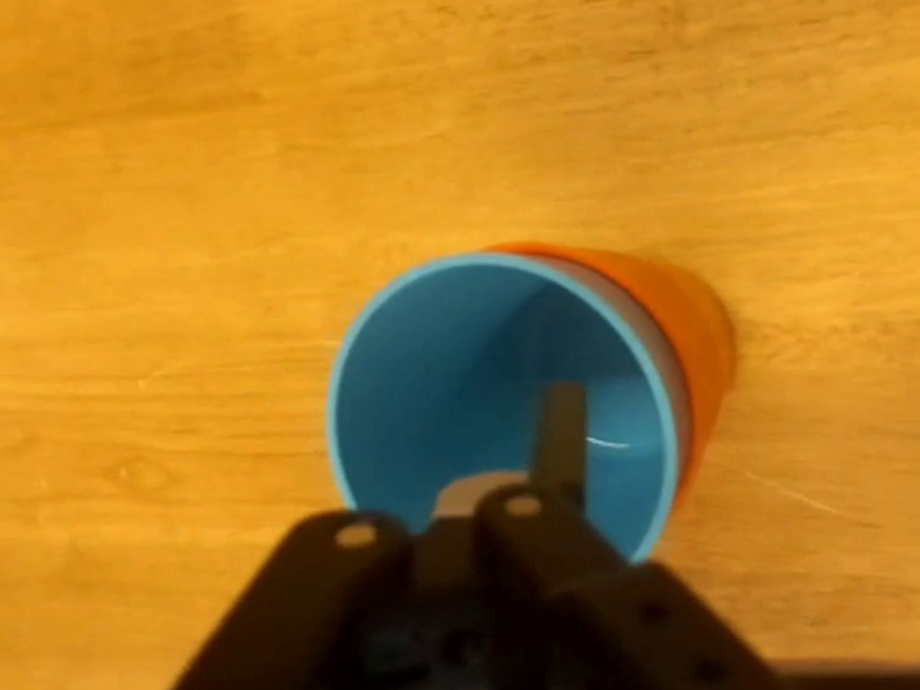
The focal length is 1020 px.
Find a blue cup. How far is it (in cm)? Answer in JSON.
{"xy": [493, 324], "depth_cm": 28.8}
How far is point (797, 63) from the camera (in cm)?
27.8
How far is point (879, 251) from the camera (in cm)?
27.9
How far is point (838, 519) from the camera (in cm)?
29.4
